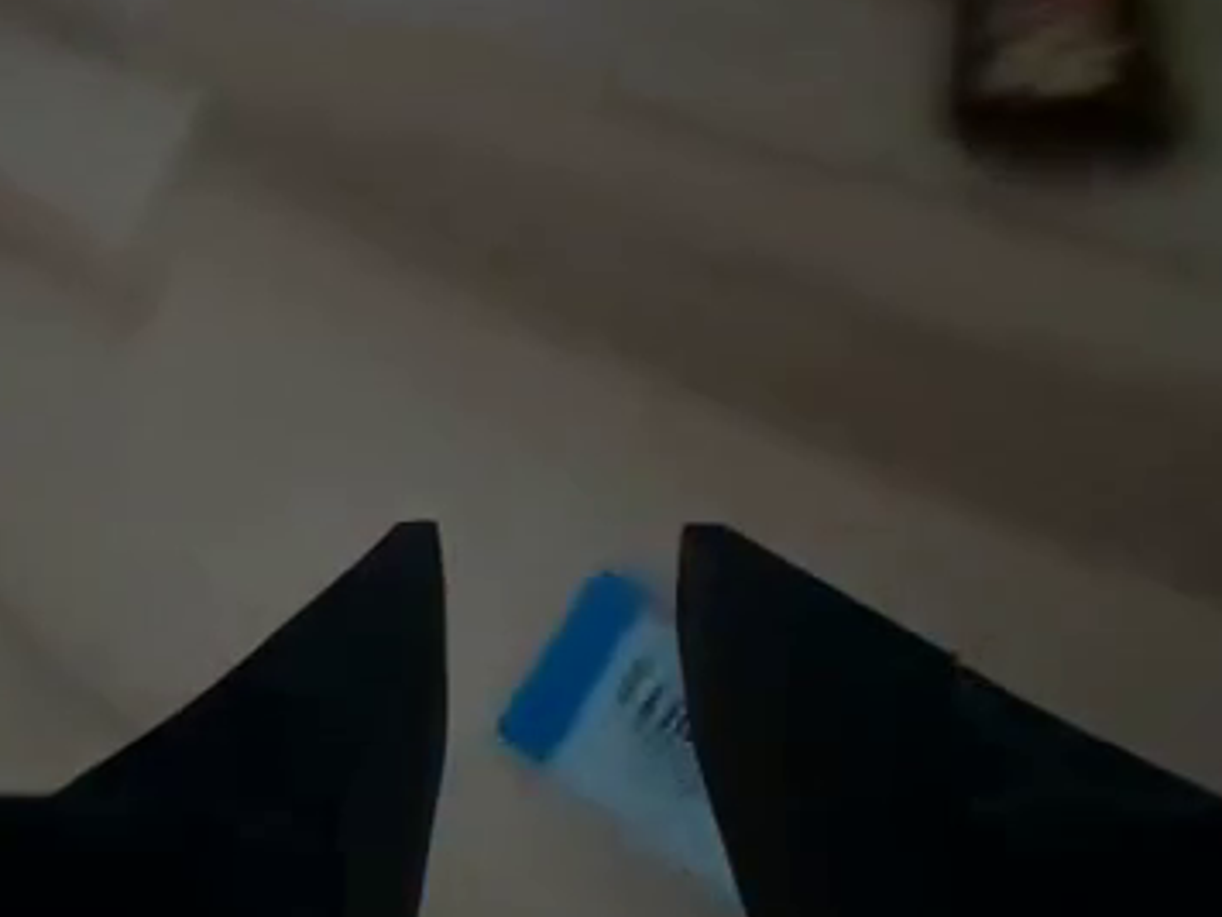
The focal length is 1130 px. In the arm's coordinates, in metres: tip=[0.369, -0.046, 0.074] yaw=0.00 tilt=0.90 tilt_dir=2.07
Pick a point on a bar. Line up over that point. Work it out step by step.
Bar: pixel (612, 716)
Going straight down, the gripper lands at: (811, 677)
Error right in the picture ≈ -0.032 m
Error up in the picture ≈ -0.005 m
Picture right, in the arm's axes = (cos(yaw), sin(yaw)) = (cos(0.00), sin(0.00)) = (1.000, 0.000)
Picture up, in the arm's axes = (-sin(yaw), cos(yaw)) = (0.000, 1.000)
Move = error right × picture right + error up × picture up = -0.032 × (1.000, 0.000) + (-0.005) × (0.000, 1.000) = (-0.032, -0.005) m
Target = tip + move = (0.369, -0.046) + (-0.032, -0.005) = (0.337, -0.051) m
Length of the move = √((-0.032)² + (-0.005)²) = 0.032 m
Lined up before the move (within 0.02 m)? 0.032 ≥ 0.02, so no
